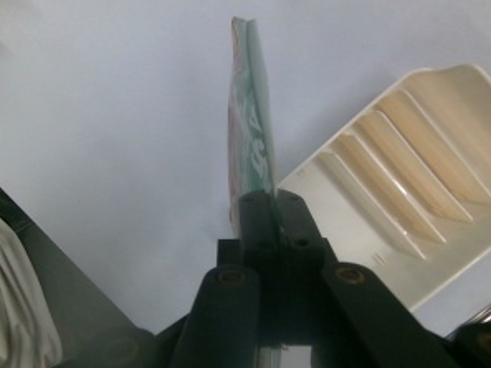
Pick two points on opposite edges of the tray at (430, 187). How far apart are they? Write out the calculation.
Real span ≈ 15.1 cm
Edge pixels: (365, 109), (484, 253)
Span in the image = sqrt((484 - 365)^2 + (253 - 109)^2) = 187 px
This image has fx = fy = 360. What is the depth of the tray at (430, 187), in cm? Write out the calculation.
Depth = focal length * real span / span in the image = 360 * 15.1 / 187 = 29.1 cm
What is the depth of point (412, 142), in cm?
33.2
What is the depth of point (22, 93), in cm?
36.6
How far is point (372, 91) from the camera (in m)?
0.349
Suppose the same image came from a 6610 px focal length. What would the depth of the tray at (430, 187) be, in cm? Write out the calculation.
Depth = focal length * real span / span in the image = 6610 * 15.1 / 187 = 533.7 cm
